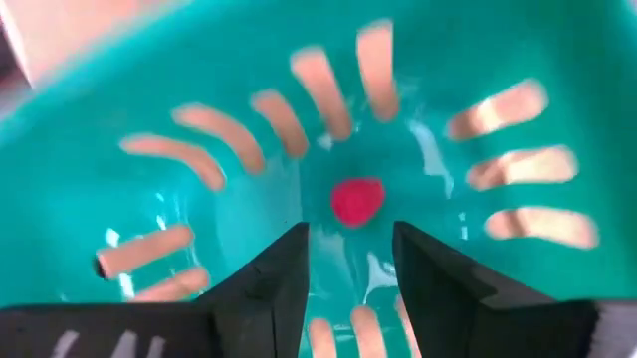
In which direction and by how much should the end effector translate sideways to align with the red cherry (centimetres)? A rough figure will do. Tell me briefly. Approximately 1 cm right.
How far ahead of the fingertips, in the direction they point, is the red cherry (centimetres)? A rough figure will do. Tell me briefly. 7 cm ahead.
